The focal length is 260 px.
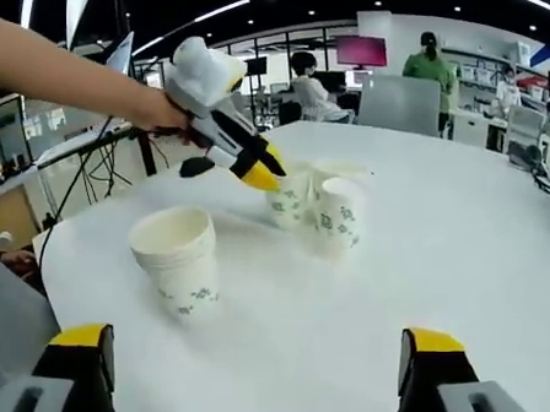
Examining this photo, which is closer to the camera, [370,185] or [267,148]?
[267,148]

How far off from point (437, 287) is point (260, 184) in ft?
0.802

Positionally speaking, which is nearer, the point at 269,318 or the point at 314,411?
the point at 314,411

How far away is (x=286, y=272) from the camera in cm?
29.3

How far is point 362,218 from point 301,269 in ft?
0.302

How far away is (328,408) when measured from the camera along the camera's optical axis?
146 mm

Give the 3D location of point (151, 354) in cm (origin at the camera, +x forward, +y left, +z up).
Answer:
(19.0, 11.0, -13.7)

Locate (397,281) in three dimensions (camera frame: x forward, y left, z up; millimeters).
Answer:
(262, -139, -84)

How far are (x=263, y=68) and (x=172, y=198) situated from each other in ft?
14.715

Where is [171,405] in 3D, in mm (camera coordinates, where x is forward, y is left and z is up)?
(147, 77, -157)

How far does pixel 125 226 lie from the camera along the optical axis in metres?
0.410

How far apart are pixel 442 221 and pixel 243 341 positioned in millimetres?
352

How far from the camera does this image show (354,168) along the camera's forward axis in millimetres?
345

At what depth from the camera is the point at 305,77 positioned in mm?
2174

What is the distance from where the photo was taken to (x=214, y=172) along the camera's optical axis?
628mm

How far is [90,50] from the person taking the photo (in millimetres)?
3688

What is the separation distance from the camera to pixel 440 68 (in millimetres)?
1736

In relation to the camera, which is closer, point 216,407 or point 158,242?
point 216,407

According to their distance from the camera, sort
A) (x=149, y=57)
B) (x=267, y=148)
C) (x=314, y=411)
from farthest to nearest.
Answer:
(x=149, y=57), (x=267, y=148), (x=314, y=411)

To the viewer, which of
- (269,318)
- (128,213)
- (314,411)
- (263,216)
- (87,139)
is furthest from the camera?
(87,139)

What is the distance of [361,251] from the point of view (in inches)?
12.42

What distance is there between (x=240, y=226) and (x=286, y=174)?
11.1cm

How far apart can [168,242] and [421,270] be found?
28.2 cm
